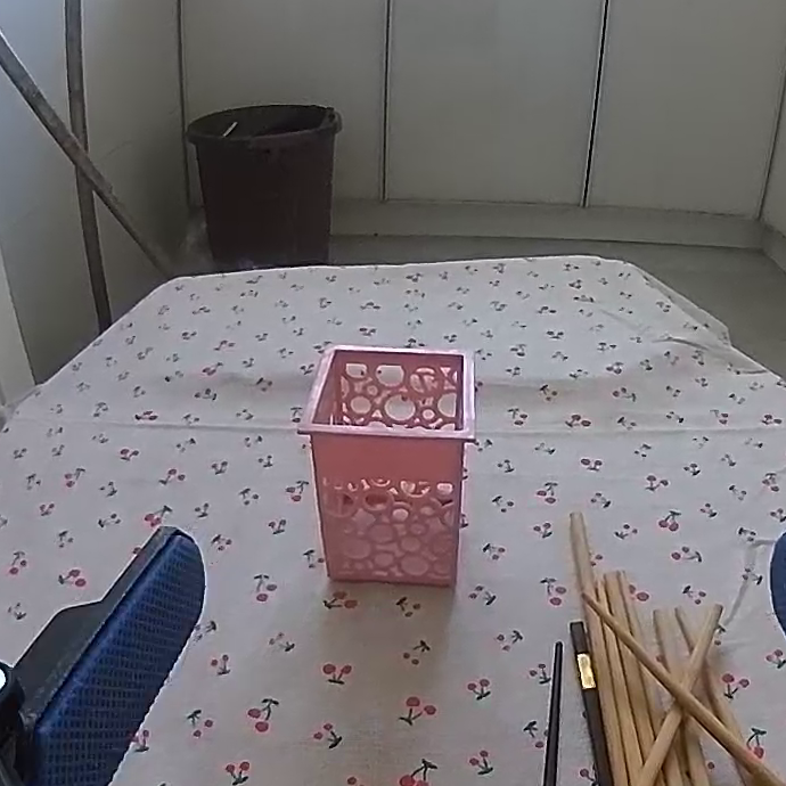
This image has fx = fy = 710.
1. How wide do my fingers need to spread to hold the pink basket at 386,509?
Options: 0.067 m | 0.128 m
0.067 m
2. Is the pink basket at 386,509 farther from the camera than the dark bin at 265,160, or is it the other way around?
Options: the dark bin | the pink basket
the dark bin
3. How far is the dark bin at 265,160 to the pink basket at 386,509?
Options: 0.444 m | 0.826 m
0.826 m
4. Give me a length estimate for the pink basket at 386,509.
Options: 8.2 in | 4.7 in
4.7 in
